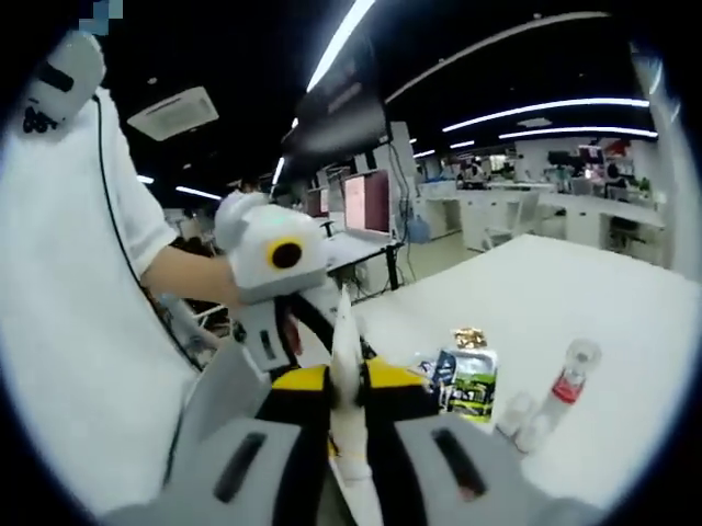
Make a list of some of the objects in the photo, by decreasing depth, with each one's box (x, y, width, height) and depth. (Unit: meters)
- white desk: [412, 180, 48, 60], 3.543 m
- computer monitor: [306, 188, 22, 29], 1.692 m
- white chair: [484, 191, 56, 59], 1.480 m
- computer monitor: [343, 171, 46, 62], 0.814 m
- white desk: [325, 230, 68, 42], 0.793 m
- gold foil packet: [452, 328, 35, 22], 0.412 m

